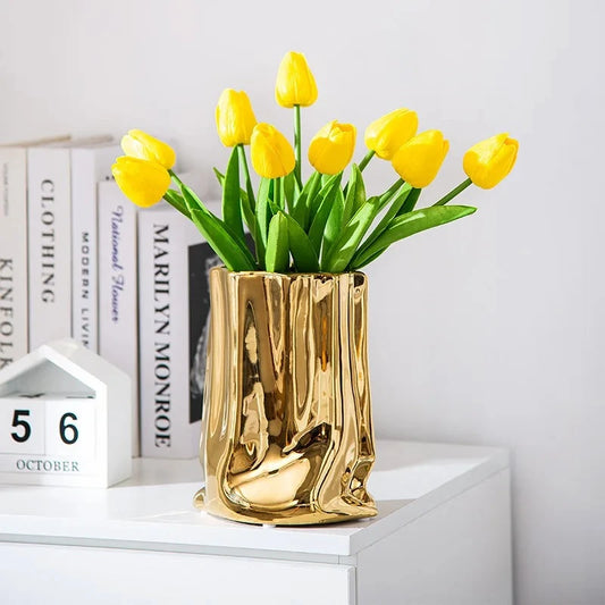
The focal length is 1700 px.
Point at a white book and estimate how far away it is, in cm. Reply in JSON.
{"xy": [118, 287], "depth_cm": 166.1}
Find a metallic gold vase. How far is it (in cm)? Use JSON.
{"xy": [286, 400], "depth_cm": 135.1}
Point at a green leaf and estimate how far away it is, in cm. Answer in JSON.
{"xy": [412, 227], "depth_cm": 136.7}
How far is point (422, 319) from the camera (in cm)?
171.1
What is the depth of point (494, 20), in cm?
166.0
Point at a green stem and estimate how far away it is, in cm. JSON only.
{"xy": [297, 143], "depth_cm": 140.5}
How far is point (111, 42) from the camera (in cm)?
180.4
